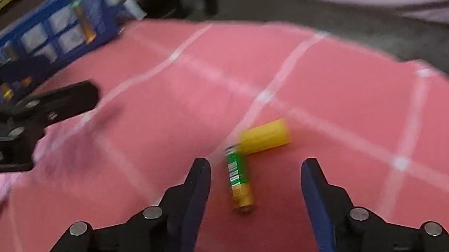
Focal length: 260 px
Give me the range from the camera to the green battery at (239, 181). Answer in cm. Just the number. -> 13.7
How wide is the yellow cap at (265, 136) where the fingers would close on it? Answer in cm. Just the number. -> 1.6
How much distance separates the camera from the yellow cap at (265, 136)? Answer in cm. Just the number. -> 15.2
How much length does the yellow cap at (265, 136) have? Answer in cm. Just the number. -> 3.3
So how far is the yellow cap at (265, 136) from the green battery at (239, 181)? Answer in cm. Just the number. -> 3.1
